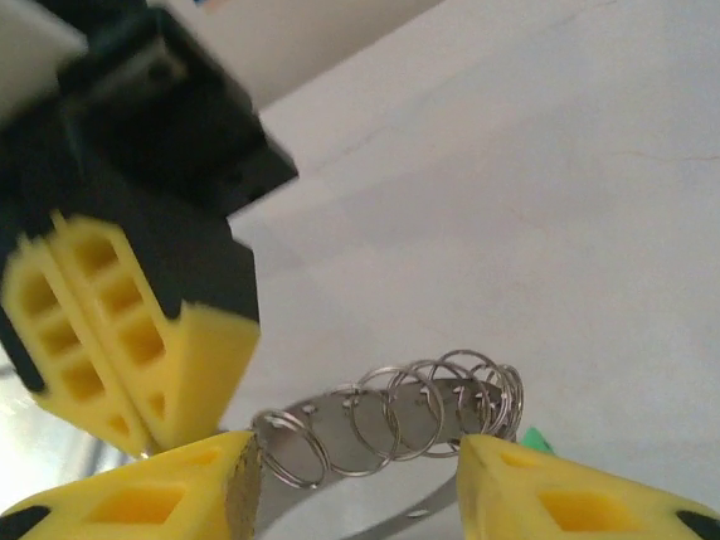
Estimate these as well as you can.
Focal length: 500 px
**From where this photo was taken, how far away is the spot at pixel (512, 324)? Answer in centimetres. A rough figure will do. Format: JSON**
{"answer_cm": 26}

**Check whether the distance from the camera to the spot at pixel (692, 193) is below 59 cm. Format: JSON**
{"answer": true}

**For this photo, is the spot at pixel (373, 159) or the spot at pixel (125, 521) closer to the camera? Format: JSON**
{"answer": "spot at pixel (125, 521)"}

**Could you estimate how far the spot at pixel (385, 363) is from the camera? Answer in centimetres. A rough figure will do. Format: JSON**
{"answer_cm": 28}

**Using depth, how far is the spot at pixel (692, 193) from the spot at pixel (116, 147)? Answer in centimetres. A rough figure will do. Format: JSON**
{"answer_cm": 27}

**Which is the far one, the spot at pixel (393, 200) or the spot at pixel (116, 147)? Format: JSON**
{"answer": "spot at pixel (393, 200)"}

